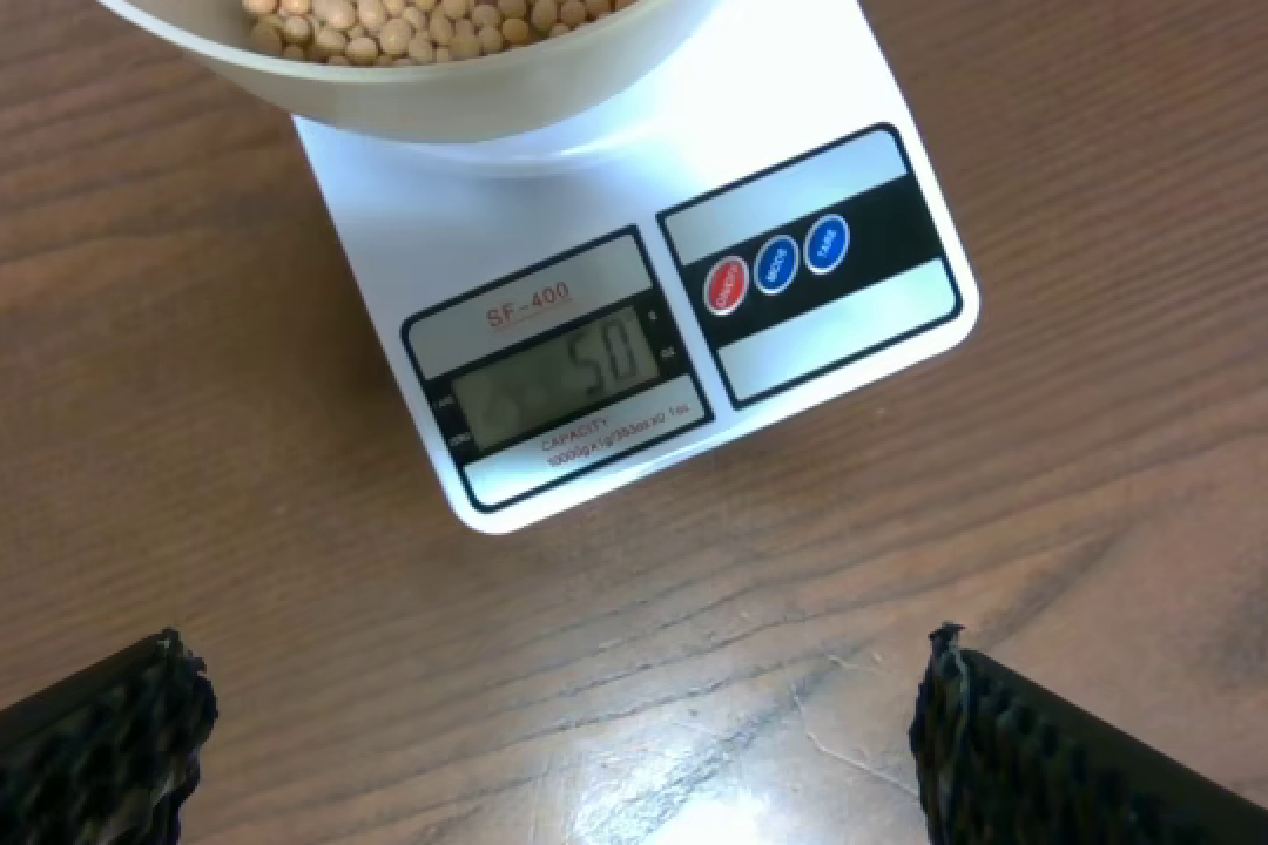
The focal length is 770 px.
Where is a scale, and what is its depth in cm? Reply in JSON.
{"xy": [663, 268], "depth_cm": 19.8}
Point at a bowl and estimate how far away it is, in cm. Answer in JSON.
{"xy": [484, 97], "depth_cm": 13.0}
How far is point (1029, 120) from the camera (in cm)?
21.9
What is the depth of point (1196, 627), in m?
0.206
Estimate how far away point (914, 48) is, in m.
0.222
